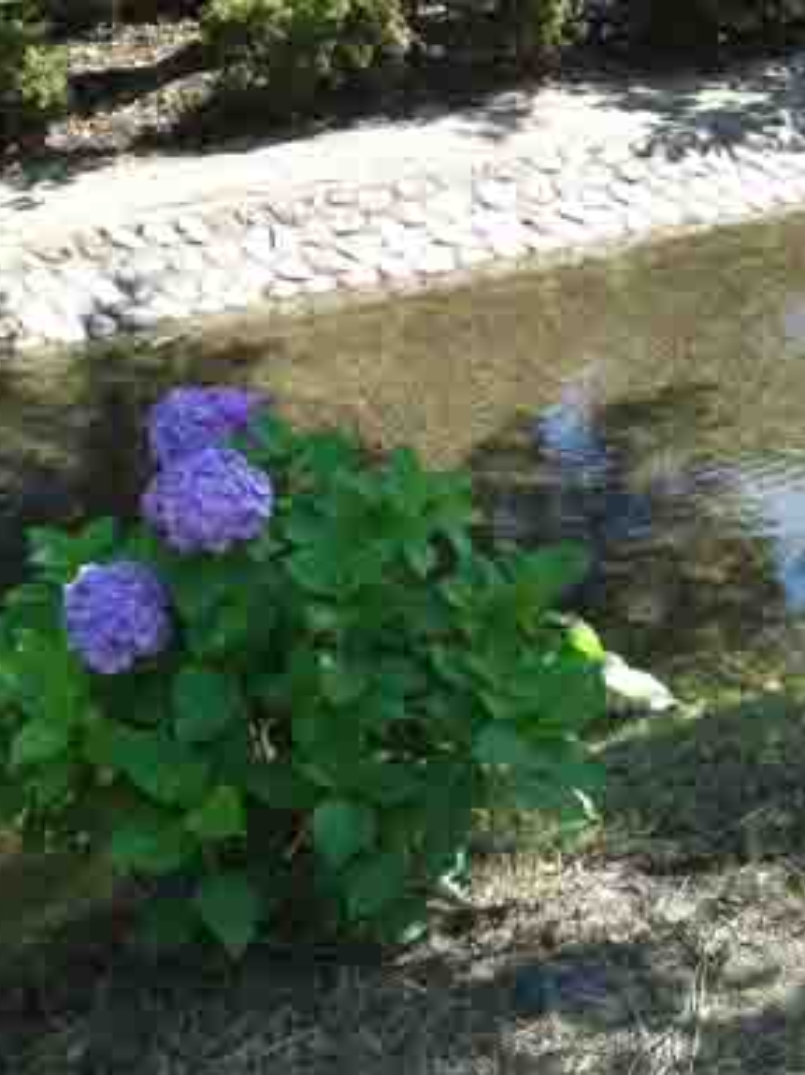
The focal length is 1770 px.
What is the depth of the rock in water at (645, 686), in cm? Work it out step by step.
Opposite edges: (603, 662), (677, 705)
Physical size ≈ 26.7 cm
Size in pixels = √((677 − 603)² + (705 − 662)²) = 86 px
Distance = focal length × physical size / size in pixels = 1770 × 26.7 / 86 = 549.5 cm
